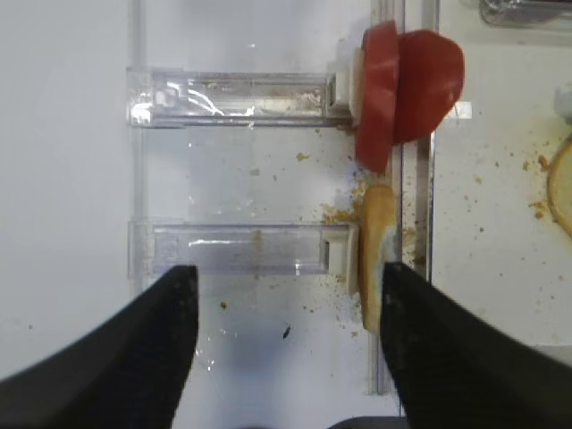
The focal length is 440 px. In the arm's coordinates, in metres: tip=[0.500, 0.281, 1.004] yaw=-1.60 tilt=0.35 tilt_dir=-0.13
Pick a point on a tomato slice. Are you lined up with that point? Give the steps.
Tomato slice: at (432, 62)
Where the gripper would land: (276, 228)
Gap right in the image: about 0.080 m
Gap up in the image: about 0.094 m
Image right, in the arm's axes = (cos(yaw), sin(yaw)) = (cos(-1.60), sin(-1.60)) = (-0.029, -1.000)
Image up, in the arm's axes = (-sin(yaw), cos(yaw)) = (1.000, -0.029)
Move = gap right * image right + gap up * image up = 0.080 * (-0.029, -1.000) + 0.094 * (1.000, -0.029) = (0.092, -0.083) m
Goal = tip + move = (0.500, 0.281) + (0.092, -0.083) = (0.592, 0.198) m
Distance to move = sqrt(0.092^2 + (-0.083)^2) = 0.124 m
Lined up (within 0.02 m)? 0.124 >= 0.02, so no
